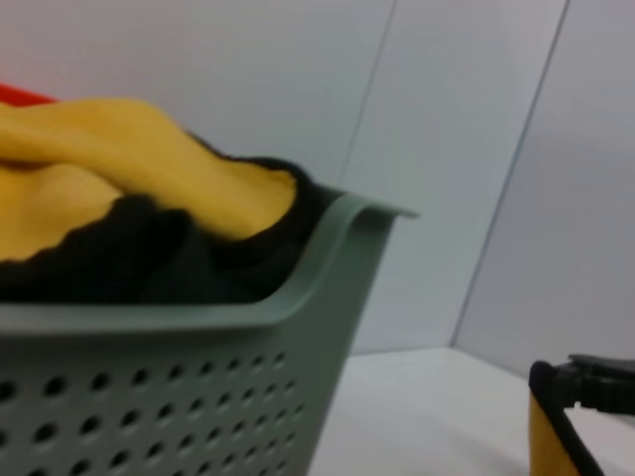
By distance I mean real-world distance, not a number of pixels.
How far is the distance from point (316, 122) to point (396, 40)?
0.134 m

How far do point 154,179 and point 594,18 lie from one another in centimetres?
84.9

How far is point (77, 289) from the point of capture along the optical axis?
0.407ft

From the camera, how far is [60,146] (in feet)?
0.659

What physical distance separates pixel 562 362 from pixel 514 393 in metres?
0.102

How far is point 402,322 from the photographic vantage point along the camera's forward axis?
792 mm

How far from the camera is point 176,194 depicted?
0.216 metres

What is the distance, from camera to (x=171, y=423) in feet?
0.477

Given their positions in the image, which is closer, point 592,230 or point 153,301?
point 153,301

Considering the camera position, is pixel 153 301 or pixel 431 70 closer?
pixel 153 301

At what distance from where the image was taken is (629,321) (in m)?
0.798

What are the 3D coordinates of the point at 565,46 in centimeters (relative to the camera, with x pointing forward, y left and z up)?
(88.3, -36.7, 28.2)

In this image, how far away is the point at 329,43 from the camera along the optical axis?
0.537 m

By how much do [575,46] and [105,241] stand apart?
0.904 metres

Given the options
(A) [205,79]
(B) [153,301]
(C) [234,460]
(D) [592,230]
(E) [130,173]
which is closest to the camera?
(B) [153,301]

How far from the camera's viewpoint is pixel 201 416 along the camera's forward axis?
0.506 feet

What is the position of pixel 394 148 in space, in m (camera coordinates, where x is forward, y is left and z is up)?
(0.662, -0.091, 0.102)

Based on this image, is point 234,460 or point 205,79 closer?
point 234,460

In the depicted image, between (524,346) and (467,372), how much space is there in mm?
112

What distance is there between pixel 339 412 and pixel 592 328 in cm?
44.5

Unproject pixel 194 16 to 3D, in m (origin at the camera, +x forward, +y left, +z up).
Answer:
(0.428, 0.081, 0.158)

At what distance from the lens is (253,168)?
10.94 inches

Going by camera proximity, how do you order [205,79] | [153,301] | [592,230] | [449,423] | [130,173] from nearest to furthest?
[153,301]
[130,173]
[205,79]
[449,423]
[592,230]
